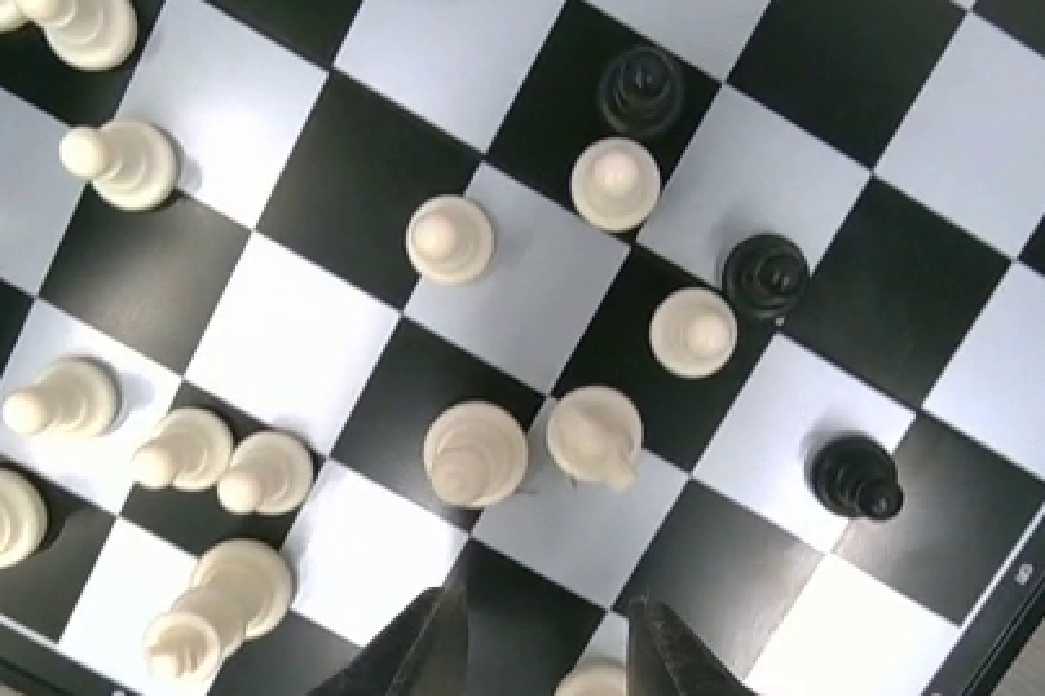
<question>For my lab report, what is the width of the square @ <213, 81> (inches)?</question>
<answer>The span of the square @ <213, 81> from edge to edge is 1.2 in.</answer>
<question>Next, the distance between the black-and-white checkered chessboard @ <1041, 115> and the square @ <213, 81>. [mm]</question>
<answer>The direct distance between the black-and-white checkered chessboard @ <1041, 115> and the square @ <213, 81> works out to 148 mm.</answer>
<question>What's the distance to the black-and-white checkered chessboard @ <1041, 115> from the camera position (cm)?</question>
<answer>The black-and-white checkered chessboard @ <1041, 115> has a depth from the camera of 17.9 cm.</answer>
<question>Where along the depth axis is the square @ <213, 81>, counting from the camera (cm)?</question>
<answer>Seen from the camera, the square @ <213, 81> lies at a depth of 18.1 cm.</answer>
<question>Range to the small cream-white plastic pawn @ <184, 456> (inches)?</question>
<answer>The small cream-white plastic pawn @ <184, 456> lies at roughly 7.1 in from the camera.</answer>
